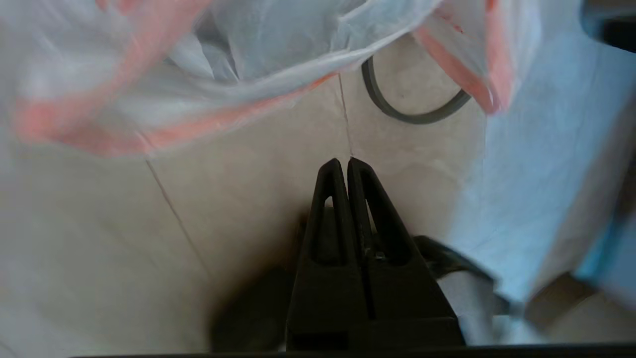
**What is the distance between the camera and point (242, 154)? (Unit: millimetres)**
Roughly 522mm

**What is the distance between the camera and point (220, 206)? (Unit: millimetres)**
Roughly 544mm

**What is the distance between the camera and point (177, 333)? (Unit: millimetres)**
Roughly 610mm

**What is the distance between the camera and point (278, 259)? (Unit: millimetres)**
Roughly 633mm

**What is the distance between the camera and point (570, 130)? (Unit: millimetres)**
Roughly 829mm

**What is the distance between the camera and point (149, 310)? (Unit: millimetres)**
Roughly 571mm

